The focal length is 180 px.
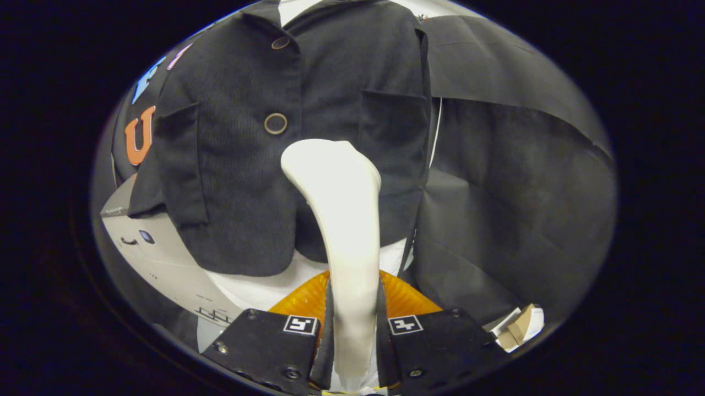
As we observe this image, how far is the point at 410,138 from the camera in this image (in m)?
0.192

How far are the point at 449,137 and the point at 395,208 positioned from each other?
2.272ft

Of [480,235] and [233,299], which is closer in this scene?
[233,299]

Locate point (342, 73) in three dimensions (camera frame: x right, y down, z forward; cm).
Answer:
(-1.5, -14.5, 13.2)

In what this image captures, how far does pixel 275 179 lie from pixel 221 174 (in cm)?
5.7

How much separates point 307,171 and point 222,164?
86 mm

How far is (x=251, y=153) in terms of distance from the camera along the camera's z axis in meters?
0.133

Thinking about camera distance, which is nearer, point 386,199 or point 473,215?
point 386,199

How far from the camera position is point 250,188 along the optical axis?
144 mm

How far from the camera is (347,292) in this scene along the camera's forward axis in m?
0.102

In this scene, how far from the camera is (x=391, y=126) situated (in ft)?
0.580

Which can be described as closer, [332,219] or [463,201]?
[332,219]

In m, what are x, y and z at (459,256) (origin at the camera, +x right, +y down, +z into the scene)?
(0.507, 0.317, 0.734)

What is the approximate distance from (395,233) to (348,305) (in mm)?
144

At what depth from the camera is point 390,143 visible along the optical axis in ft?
0.607

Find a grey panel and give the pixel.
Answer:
(160, 258)

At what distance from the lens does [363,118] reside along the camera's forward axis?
0.163 m

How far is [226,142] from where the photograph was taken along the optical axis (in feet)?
0.386
